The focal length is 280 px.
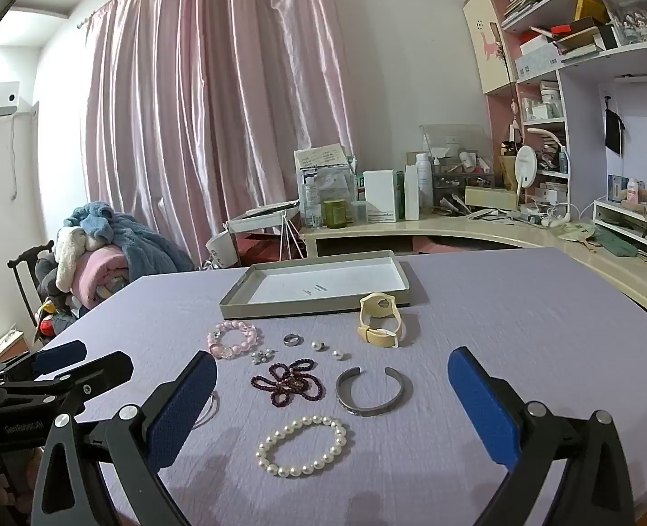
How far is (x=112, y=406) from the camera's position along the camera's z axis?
0.238m

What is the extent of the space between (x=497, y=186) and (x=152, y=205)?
174.6 cm

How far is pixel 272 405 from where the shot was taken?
247 mm

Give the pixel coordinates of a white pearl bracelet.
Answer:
(302,446)

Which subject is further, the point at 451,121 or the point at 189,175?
the point at 189,175

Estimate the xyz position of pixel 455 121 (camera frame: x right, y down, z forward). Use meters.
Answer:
(0.616, -0.677, 1.095)

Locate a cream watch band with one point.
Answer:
(379,324)

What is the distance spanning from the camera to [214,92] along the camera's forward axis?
3.532 feet

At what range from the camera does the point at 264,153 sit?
45.71 inches

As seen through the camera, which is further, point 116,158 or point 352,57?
point 116,158

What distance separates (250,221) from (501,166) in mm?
1083

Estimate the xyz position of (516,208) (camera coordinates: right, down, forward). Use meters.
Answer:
(0.742, -0.219, 0.882)

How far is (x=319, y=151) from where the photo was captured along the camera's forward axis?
3.436 feet

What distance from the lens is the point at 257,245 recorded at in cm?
104.0

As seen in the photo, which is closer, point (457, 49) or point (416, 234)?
point (416, 234)

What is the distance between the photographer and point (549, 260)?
45.2 centimetres

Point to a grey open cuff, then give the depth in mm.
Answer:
[373, 392], 248 mm

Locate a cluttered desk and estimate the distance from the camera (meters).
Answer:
[492,227], 0.792 meters

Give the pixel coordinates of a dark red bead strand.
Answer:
(288, 384)

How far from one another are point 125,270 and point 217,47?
3.750ft

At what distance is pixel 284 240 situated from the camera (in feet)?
2.978

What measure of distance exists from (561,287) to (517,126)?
0.871 m
